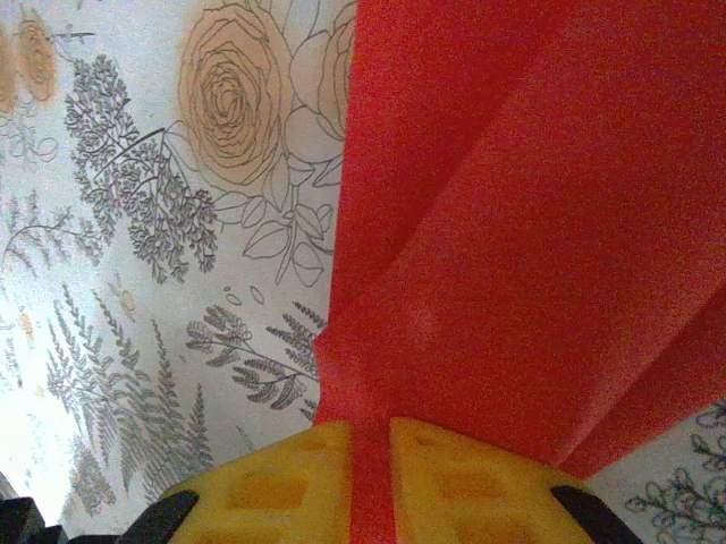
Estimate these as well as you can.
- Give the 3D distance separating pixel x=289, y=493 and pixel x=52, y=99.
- It's about 16.0 centimeters.
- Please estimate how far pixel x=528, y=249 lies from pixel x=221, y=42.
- About 8.1 centimeters.
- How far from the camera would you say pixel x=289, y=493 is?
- About 7.0 centimeters from the camera.
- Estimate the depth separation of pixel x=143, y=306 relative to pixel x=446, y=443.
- Approximately 7.3 centimeters.
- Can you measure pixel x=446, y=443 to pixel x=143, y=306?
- ~11.7 centimeters
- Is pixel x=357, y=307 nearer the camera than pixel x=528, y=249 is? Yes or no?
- No
